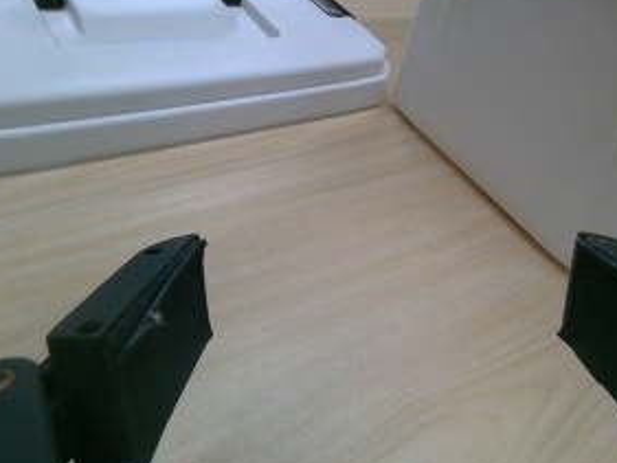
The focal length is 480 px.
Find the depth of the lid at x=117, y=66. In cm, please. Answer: Approximately 22.3 centimetres
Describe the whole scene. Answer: Two dark gripper fingers are spread apart over a light wood-grain surface. A white, flat plastic object with rounded edges and some black parts lies at the top left. A plain pale panel or box side stands along the right.
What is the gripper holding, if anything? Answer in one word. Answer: Nothing
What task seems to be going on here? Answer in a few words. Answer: Unclear; the open gripper is over a bare surface
